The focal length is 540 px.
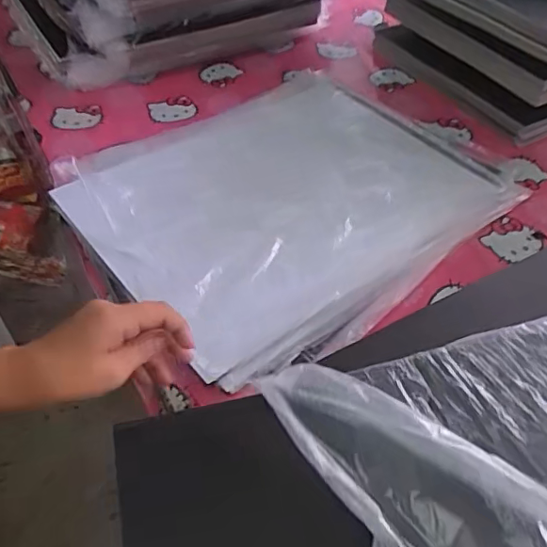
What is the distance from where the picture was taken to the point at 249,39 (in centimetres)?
101.3

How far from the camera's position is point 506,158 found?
824 mm

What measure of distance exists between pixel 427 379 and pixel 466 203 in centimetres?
37.7

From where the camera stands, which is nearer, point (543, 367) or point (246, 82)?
point (543, 367)

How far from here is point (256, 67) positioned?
1027 millimetres

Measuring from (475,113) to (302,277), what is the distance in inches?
18.79

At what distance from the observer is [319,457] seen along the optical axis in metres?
0.38

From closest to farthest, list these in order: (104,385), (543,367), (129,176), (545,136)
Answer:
(104,385) → (543,367) → (129,176) → (545,136)

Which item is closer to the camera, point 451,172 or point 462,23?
point 451,172

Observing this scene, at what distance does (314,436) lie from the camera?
0.39 m

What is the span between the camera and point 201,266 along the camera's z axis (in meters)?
0.65

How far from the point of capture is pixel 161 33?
0.94 m

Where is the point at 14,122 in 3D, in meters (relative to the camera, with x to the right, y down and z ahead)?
(-0.618, -0.360, 1.321)

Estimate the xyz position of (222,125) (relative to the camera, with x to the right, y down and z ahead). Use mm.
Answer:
(-78, -227, 834)

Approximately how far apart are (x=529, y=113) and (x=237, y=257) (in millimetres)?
542

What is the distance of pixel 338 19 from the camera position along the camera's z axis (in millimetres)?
1123

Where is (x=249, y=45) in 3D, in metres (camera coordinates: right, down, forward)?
(-0.044, -0.430, 1.026)

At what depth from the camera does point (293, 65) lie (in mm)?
1034

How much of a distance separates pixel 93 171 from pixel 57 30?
0.40 metres

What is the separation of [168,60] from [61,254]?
662 millimetres

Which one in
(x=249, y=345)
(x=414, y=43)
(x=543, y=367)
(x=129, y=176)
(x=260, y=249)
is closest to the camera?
(x=543, y=367)

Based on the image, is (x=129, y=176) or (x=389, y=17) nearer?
(x=129, y=176)

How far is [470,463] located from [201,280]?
37.5 cm
